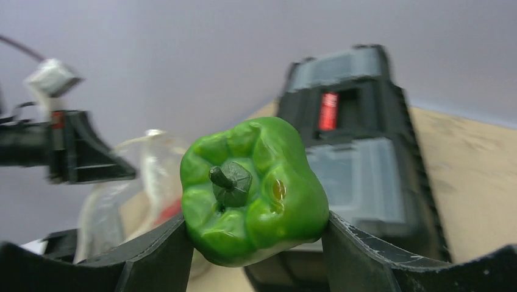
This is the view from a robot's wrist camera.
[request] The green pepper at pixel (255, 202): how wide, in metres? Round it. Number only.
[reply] 0.06
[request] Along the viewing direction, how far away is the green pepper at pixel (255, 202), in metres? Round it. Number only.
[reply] 0.11
